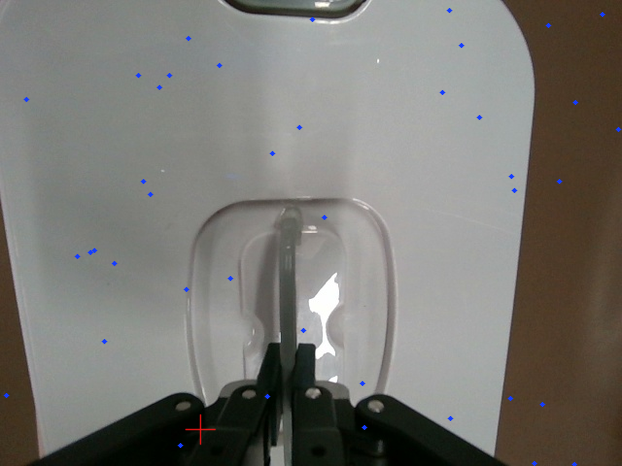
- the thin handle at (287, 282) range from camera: 0.166 m
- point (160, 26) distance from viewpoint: 0.158 m
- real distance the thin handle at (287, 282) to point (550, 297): 0.376 m
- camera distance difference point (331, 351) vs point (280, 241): 0.028 m
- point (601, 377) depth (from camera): 0.454 m
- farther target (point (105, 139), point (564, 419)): point (564, 419)
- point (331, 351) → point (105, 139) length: 0.151 m
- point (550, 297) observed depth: 0.417 m
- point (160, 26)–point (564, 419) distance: 0.569 m
